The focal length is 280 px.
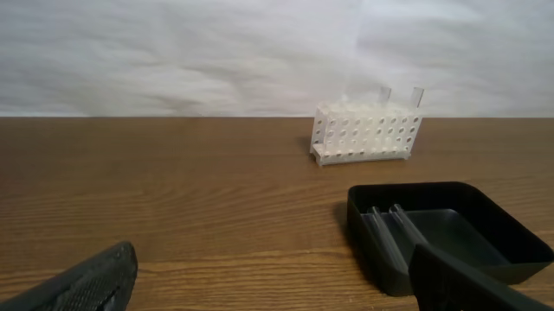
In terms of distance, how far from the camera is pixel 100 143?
49.4 centimetres

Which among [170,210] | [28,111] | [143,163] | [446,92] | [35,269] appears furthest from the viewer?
[446,92]

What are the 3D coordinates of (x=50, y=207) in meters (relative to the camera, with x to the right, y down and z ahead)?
(-0.280, 0.065, 0.351)

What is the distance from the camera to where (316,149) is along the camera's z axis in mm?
483

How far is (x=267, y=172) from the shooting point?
45.1 cm

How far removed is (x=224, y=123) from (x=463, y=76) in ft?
1.89

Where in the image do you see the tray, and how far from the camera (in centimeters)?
(372, 250), 29.3 centimeters

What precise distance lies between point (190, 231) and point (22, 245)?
175 mm

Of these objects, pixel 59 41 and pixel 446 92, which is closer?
pixel 59 41

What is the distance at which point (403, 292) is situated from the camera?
0.27m

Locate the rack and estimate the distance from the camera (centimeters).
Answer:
(368,134), 47.1 centimeters

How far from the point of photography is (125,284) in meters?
0.09

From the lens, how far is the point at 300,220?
0.36 metres

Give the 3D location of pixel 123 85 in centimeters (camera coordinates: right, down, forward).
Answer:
(-30.4, -14.5, 57.0)

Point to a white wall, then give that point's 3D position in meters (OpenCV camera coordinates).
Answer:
(173, 52), at (-0.194, -0.206, 0.550)

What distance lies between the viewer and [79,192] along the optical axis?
0.38 meters

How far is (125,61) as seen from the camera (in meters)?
0.55

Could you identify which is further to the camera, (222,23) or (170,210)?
(222,23)

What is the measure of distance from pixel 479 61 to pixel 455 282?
2.518ft

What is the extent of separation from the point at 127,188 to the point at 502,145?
2.389 feet
